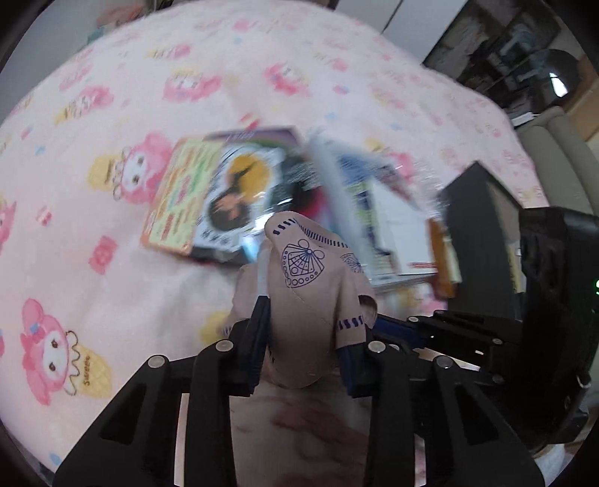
Q: Give me the depth of the spot at pixel (263,317). Tell me briefly.
A: It's about 9.9 cm away.
Q: Which is the more faraway one, the spot at pixel (437,181) or the dark container @ (483,239)? Tell me briefly.
A: It would be the spot at pixel (437,181).
Q: What's the length of the vector from the spot at pixel (437,181) to the dark container @ (483,239)? Tell me briefly.
A: Estimated: 16.0 cm.
Q: How far away does the beige cloth pouch @ (312,299) sit from the point where this was shot? Tell me briefly.
A: Maybe 10.1 cm.
Q: Is the spot at pixel (349,132) at a shallower depth than the spot at pixel (112,274)? (yes/no)
A: No
Q: If I'm looking through this camera, how far away is the spot at pixel (279,235)? Tell me briefly.
A: It's 11.8 cm away.
Q: What distance separates the spot at pixel (171,347) from the pink cartoon-print bedspread @ (112,209)? Tell me briefly.
A: approx 13.2 cm
Q: does the pink cartoon-print bedspread @ (112,209) sit further than 7 cm away from the lens
(yes/no)
A: Yes
